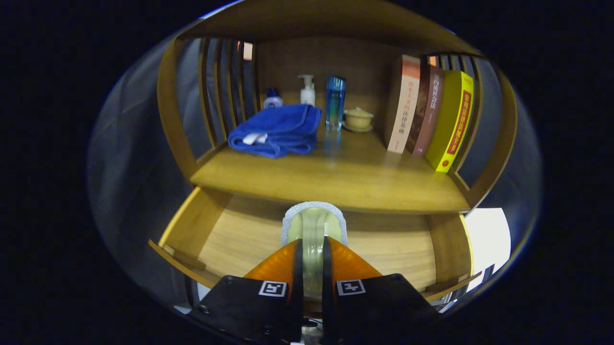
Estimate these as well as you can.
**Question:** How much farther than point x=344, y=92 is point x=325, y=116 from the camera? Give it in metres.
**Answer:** The gap is 0.090 m.

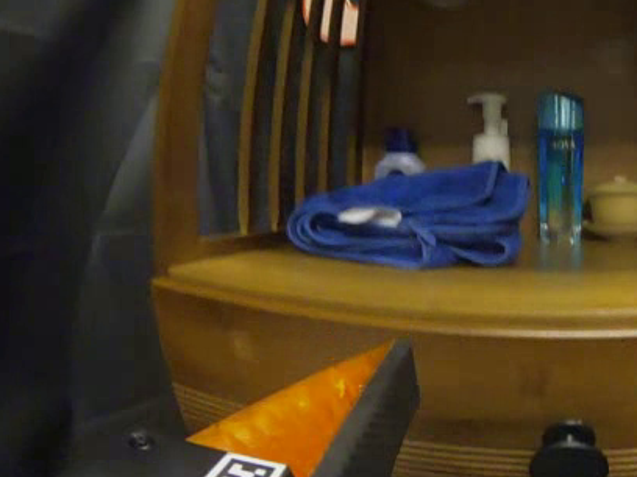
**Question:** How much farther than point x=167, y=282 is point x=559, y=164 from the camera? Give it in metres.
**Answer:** The gap is 0.146 m.

